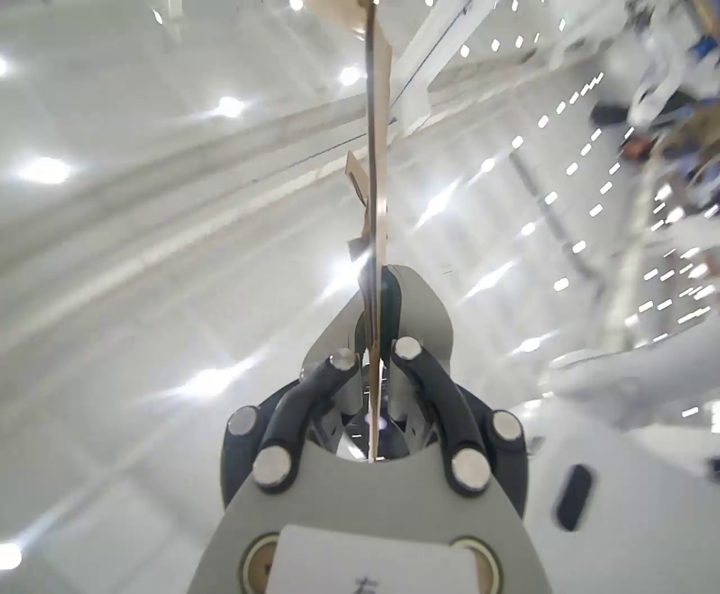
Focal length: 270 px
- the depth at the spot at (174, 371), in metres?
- 3.75 m
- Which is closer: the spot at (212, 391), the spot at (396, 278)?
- The spot at (396, 278)
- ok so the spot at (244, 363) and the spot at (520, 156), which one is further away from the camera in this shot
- The spot at (520, 156)
